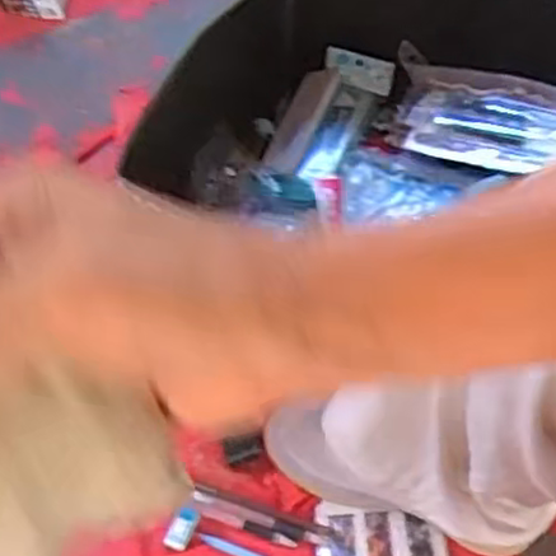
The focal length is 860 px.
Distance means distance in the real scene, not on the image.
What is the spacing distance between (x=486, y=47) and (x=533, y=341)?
63.0 centimetres

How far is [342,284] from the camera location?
0.714ft

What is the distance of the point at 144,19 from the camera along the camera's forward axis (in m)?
1.01

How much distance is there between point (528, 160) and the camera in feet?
2.55

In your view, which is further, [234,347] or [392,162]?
[392,162]

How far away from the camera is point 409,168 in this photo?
2.685 ft

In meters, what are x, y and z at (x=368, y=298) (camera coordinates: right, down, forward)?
(0.023, 0.005, 0.220)

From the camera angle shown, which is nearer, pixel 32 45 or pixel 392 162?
pixel 392 162

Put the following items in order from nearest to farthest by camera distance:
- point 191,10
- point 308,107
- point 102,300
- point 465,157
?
point 102,300 < point 465,157 < point 308,107 < point 191,10

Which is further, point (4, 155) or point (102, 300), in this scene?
point (4, 155)

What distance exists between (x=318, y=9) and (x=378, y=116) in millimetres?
124

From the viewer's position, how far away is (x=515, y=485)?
467 mm

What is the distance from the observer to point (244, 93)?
84.1 cm

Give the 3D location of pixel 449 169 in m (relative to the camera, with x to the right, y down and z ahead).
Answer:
(0.161, -0.101, 0.799)

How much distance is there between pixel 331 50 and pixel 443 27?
0.13 meters

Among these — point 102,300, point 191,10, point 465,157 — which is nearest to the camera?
point 102,300

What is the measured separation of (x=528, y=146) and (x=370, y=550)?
0.39m

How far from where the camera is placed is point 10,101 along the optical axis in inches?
38.17

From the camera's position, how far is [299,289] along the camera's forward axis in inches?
8.36

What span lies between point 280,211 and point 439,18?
0.24 metres

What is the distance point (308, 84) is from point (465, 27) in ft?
0.55

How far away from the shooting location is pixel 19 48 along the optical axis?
100.7 centimetres

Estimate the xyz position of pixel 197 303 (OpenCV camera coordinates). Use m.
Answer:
(-0.019, 0.006, 0.200)
